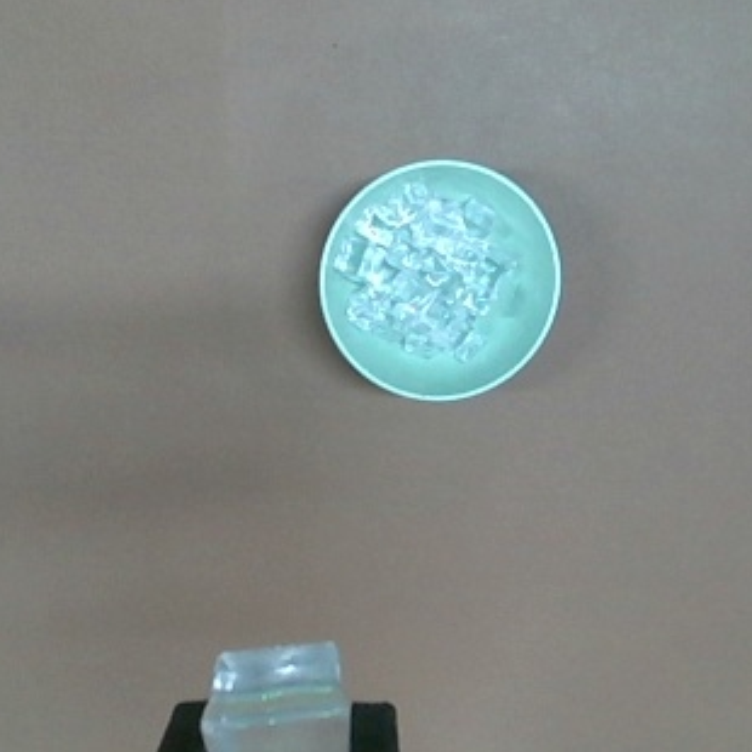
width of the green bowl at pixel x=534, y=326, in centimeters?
13.7 centimeters

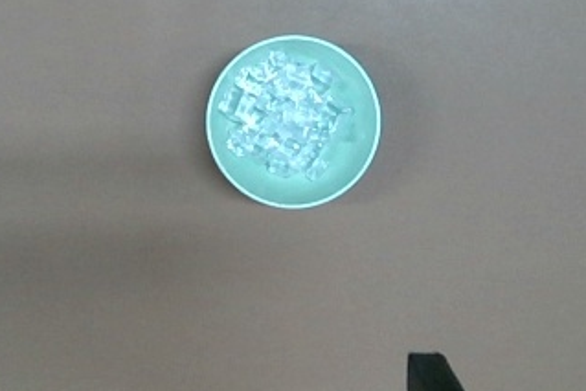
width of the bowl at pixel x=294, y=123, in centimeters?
13.6 centimeters

